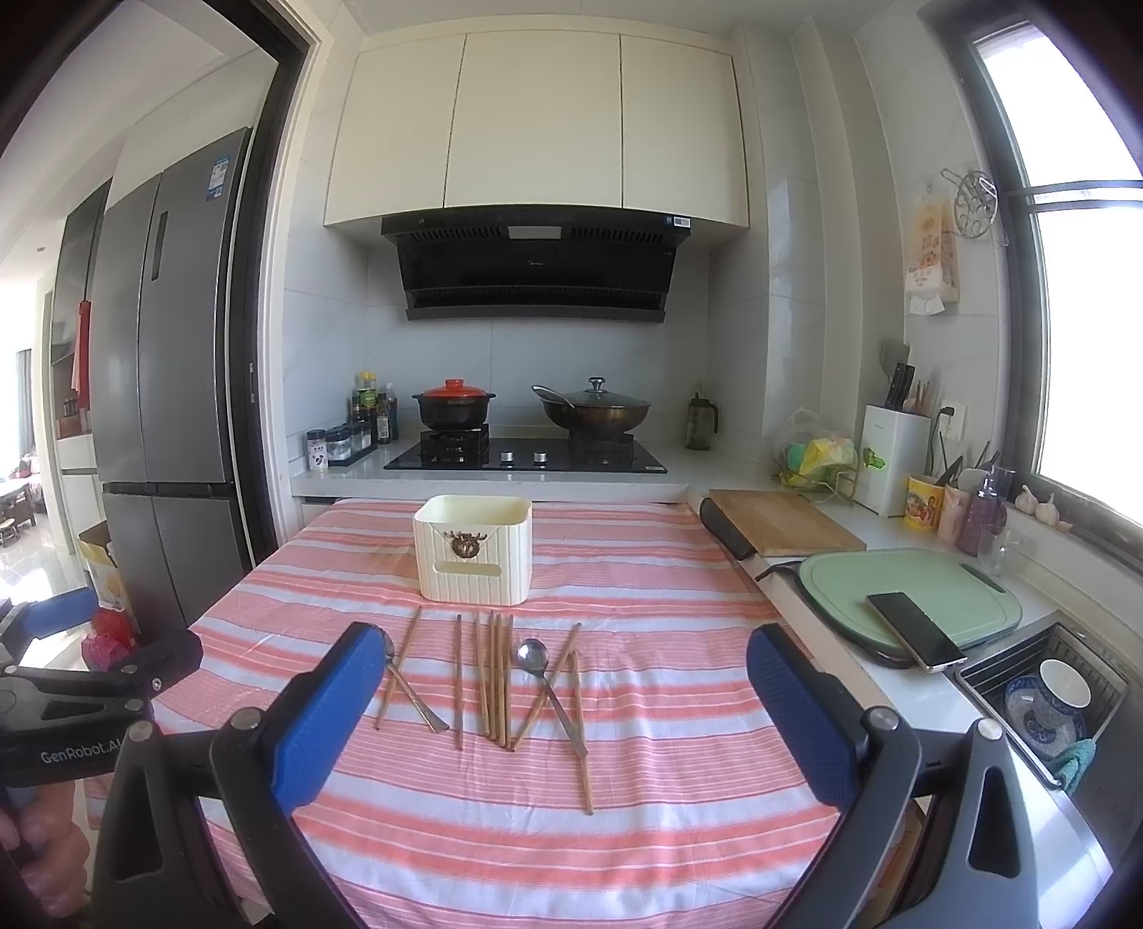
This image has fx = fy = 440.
With x increasing rightward, is the step dx from the image centre to the fridge at (188, 472) positive?
no

Someone sees this photo directly on a screen. Which half, left or right, should they look at to find the part of the fridge at (188, 472)?
left

If the robot grabbed at the view's centre and missed the wooden cutting board at (776, 520), on which side of the wooden cutting board at (776, 520) did that attempt land, left or right?
left

